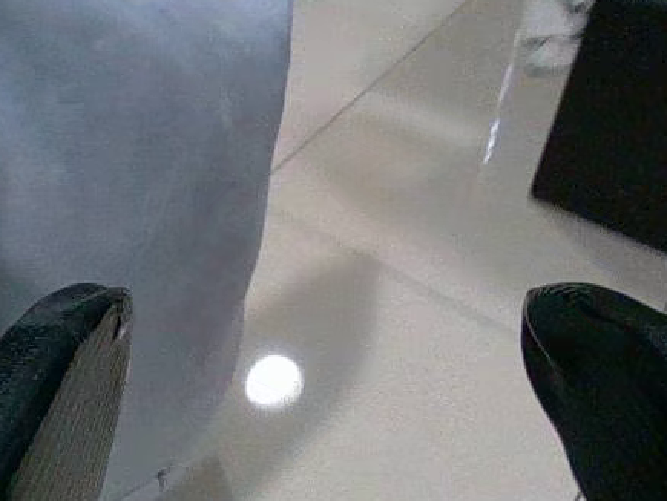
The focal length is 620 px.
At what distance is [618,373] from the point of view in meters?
0.080

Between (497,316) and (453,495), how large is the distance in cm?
23.7

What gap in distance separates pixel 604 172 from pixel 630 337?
0.827m

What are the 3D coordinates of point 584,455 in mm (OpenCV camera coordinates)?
(34, 28, 89)

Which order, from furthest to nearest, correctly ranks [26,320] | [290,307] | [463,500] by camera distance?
1. [290,307]
2. [463,500]
3. [26,320]

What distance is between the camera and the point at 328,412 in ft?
2.268

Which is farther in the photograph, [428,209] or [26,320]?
[428,209]

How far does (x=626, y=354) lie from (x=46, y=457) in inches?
2.65

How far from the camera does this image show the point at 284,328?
0.768 metres

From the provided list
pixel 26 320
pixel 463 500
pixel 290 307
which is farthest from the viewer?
pixel 290 307

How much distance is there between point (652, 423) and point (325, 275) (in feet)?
2.464

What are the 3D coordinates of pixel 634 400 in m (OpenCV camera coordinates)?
(0.035, 0.018, 0.077)

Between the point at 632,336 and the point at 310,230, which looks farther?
the point at 310,230

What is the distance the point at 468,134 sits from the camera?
1.001 m

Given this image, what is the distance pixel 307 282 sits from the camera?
814 millimetres

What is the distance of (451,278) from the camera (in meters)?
0.822

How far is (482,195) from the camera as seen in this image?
0.915 meters

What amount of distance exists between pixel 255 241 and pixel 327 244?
0.405 meters

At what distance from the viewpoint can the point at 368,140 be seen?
995 millimetres

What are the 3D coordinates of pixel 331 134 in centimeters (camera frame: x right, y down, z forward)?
(-0.5, -18.5, 100.5)

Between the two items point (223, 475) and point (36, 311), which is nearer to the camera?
point (36, 311)

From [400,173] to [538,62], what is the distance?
1.231 feet

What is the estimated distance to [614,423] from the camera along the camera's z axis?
8.1 centimetres
